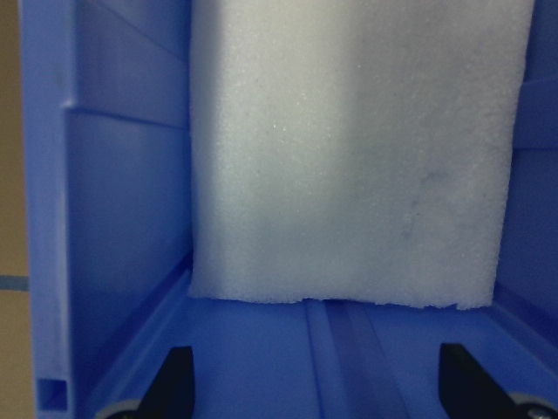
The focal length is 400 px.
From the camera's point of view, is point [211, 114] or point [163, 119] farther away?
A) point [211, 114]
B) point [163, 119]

A

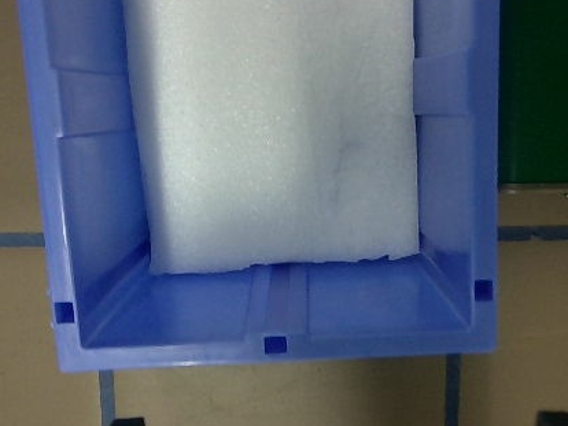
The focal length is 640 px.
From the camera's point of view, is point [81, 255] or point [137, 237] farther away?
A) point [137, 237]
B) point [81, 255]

A

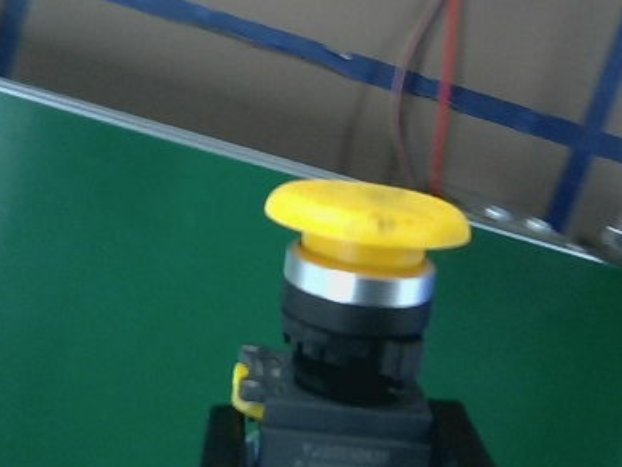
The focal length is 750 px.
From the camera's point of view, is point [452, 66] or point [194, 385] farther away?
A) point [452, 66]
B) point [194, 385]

A

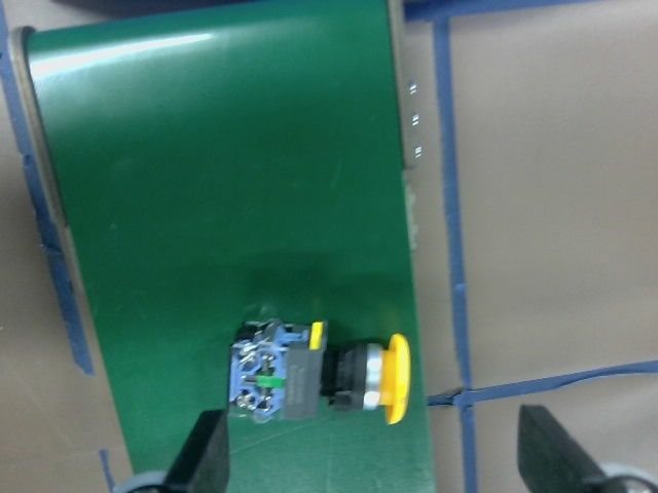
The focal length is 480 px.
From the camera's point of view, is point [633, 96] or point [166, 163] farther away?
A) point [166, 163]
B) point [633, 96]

B

